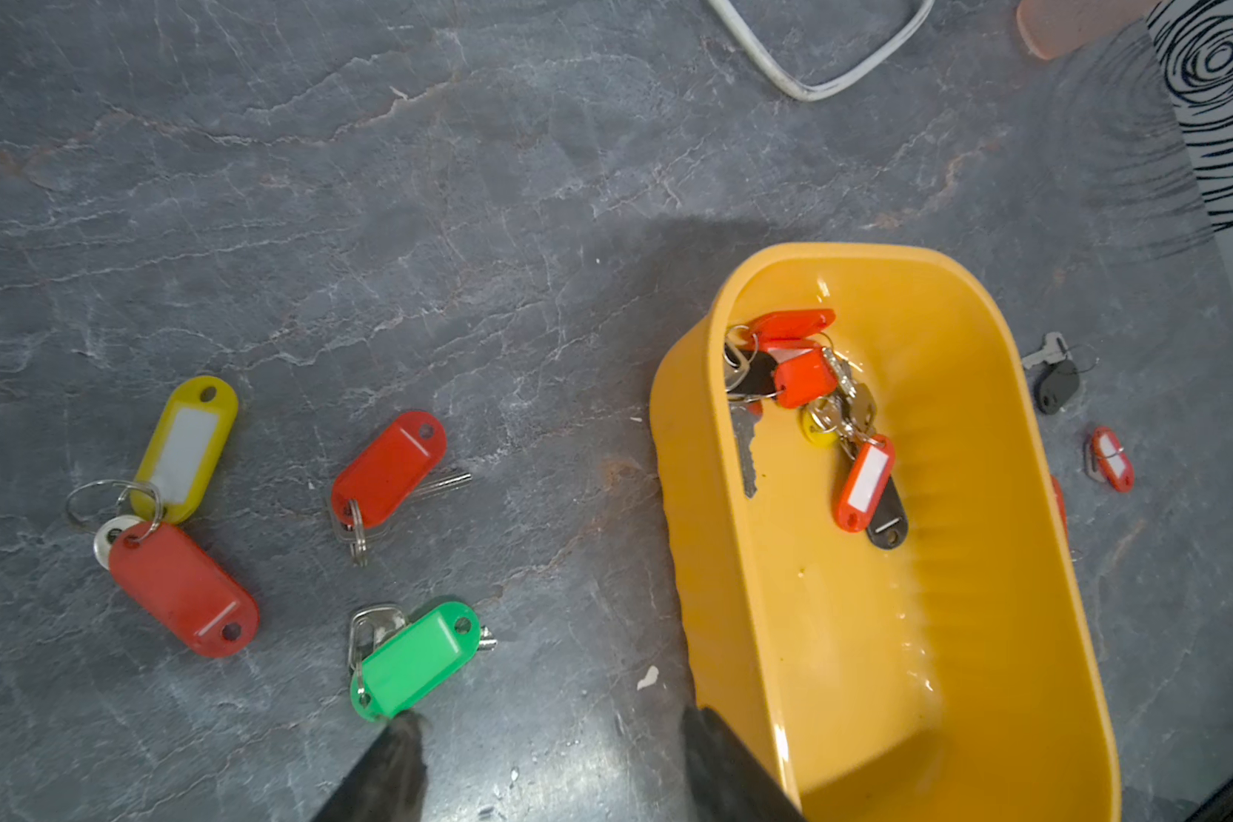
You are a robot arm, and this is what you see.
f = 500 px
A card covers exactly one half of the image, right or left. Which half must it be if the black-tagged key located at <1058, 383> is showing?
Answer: left
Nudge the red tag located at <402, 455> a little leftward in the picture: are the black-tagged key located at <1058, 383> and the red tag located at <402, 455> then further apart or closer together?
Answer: further apart
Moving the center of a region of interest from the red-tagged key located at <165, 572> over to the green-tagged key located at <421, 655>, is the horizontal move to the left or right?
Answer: right
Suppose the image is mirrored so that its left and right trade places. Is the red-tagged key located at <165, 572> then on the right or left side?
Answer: right
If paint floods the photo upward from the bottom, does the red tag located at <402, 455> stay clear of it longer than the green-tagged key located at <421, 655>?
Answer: yes
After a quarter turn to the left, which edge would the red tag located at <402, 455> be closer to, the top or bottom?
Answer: bottom
